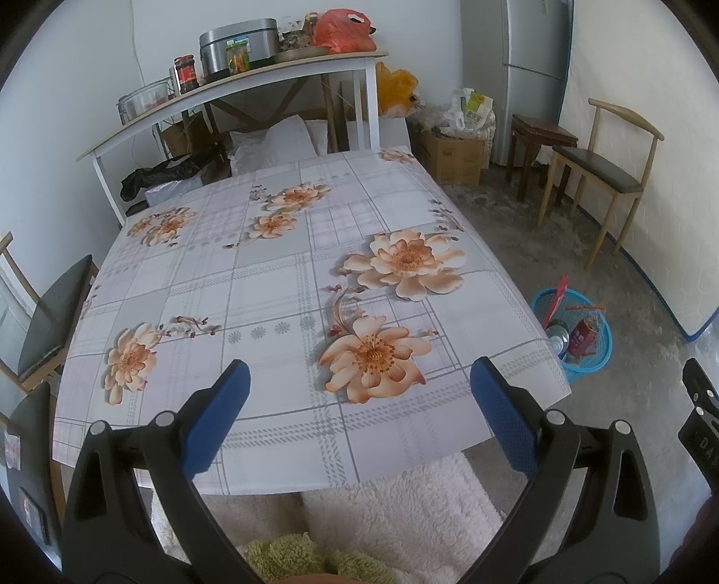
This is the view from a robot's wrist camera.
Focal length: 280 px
the spot at pixel (151,267) vs the spot at pixel (410,410) depth delta	16.5 centimetres
the spot at pixel (235,174) distance from viewpoint	108.0 centimetres
shallower of the spot at pixel (347,111) and the spot at pixel (284,428)	the spot at pixel (284,428)
nearest to cam (the spot at pixel (163,353)|the spot at pixel (493,75))	the spot at pixel (163,353)
